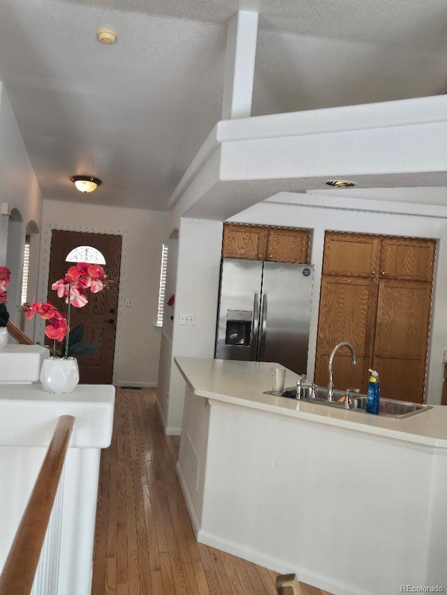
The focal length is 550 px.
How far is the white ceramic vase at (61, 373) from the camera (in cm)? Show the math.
Opposite edges: (39, 375), (79, 375)
True size ≈ 14.3 cm
Size in pixels = 79 − 39 = 40 px
Distance from the camera = focal length × true size / size in pixels = 550 × 14.3 / 40 = 196.6 cm
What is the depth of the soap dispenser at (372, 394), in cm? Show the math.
Opposite edges: (373, 369), (372, 414)
True size ≈ 23.3 cm
Size in pixels = √((373 − 372)² + (414 − 369)²) = 45 px
Distance from the camera = focal length × true size / size in pixels = 550 × 23.3 / 45 = 284.8 cm
